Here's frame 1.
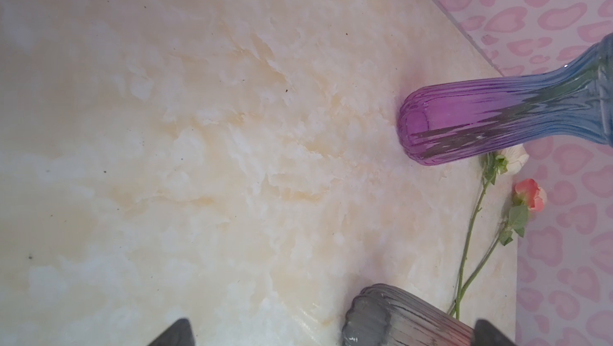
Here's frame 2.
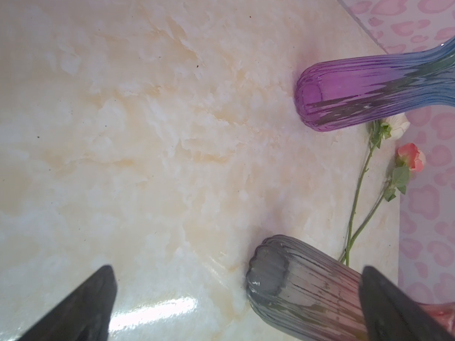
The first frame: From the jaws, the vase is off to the right as seen in the photo.
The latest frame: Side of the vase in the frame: right.
